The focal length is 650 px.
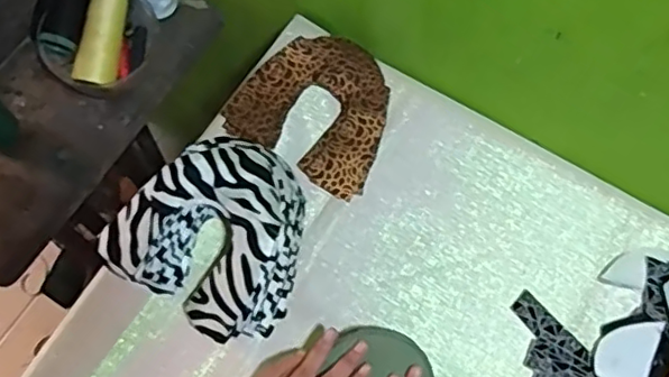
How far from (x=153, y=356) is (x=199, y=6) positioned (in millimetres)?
404

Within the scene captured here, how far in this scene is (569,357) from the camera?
0.627 m

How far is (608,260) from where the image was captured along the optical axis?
66.2cm

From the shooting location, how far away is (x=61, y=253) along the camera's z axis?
4.371ft

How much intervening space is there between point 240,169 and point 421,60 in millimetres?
233

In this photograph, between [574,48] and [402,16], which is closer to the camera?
[574,48]

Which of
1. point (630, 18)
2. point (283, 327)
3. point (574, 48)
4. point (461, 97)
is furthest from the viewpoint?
point (461, 97)

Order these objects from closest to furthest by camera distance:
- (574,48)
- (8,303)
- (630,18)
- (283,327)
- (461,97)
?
(630,18)
(574,48)
(283,327)
(461,97)
(8,303)

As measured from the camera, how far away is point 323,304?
0.644 meters

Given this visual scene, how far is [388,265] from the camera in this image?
0.662 m

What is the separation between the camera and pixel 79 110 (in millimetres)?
715

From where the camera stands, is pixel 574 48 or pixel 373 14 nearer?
pixel 574 48

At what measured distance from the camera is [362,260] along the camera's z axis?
663 mm

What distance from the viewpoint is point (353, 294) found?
2.129ft

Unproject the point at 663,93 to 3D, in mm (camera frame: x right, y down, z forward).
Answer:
(278, -80, 548)

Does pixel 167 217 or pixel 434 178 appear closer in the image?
pixel 167 217

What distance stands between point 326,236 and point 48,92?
0.351 meters

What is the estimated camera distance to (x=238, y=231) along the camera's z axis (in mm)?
604

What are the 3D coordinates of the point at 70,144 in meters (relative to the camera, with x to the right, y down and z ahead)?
(-0.287, -0.048, 0.704)

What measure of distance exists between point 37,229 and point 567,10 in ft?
1.804

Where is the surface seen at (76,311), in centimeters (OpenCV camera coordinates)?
(-25.0, 11.9, 63.0)

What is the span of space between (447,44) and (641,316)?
0.333 metres

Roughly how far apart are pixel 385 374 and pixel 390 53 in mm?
346
